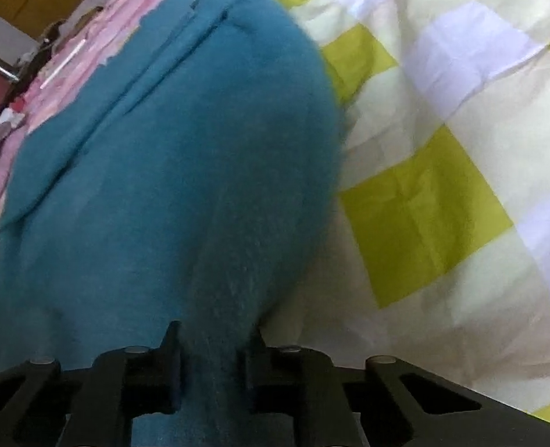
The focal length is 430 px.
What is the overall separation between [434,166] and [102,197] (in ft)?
0.82

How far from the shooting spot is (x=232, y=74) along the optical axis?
27.3 centimetres

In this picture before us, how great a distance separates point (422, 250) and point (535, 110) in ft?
0.23

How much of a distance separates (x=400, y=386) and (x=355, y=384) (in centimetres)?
1.2

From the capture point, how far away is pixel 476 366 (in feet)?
0.38

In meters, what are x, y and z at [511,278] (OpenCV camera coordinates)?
(0.075, 0.017, 0.121)

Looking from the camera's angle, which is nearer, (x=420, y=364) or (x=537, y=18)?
(x=420, y=364)

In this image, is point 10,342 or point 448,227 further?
point 10,342

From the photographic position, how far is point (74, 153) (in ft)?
1.33

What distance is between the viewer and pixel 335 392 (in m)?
0.08

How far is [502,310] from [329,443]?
3.31 inches

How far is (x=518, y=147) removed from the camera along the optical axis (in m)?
0.14

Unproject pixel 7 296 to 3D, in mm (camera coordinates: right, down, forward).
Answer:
(-266, 74, 372)

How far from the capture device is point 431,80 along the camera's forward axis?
179mm

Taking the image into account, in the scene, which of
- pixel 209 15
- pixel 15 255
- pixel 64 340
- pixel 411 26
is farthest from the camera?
pixel 15 255

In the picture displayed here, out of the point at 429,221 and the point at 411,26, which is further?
the point at 411,26

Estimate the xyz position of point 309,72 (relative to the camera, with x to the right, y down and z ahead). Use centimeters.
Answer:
(1.9, -7.9, 21.8)

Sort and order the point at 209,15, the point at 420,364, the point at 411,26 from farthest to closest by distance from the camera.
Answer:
1. the point at 209,15
2. the point at 411,26
3. the point at 420,364

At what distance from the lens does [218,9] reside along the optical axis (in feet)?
1.04

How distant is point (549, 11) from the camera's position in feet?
0.48

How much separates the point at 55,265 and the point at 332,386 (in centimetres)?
30.5

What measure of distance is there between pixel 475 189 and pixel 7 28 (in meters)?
2.70

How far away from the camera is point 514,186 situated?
0.13 meters
